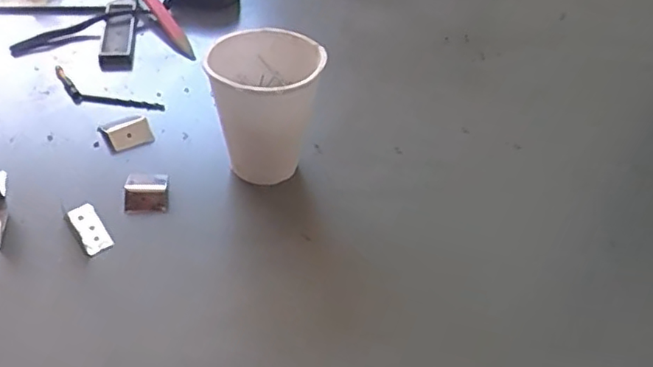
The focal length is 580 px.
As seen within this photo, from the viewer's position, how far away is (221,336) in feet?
1.083

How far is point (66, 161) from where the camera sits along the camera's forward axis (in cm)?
42.6

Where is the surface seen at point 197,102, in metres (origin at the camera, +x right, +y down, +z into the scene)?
(-0.108, -0.068, 0.491)

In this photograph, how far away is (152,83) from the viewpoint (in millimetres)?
510

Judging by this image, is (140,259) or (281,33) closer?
(140,259)

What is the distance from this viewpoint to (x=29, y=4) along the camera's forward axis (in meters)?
0.582

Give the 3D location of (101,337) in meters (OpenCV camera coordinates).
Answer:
(-0.123, 0.084, 0.318)

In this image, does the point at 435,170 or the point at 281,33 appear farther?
the point at 435,170

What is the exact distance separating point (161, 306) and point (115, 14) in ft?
1.150

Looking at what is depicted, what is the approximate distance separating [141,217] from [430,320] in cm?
19.7

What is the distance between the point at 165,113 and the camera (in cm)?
47.6

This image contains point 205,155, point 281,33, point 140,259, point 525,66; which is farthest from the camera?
point 525,66

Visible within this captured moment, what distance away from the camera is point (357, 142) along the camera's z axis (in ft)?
1.529

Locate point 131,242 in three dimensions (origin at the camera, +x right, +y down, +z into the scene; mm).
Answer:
(-124, 37, 371)

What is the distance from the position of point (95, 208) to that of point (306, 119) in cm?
15.1

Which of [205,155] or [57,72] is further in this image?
[57,72]

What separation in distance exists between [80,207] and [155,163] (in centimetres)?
6.8

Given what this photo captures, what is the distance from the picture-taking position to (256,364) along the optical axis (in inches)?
12.60

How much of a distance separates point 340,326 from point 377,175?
13.9cm

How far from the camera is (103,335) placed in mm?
320

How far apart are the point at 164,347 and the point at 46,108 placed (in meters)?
0.245

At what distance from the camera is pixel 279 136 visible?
0.401 metres

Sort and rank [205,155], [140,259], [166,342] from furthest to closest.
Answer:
[205,155] > [140,259] > [166,342]
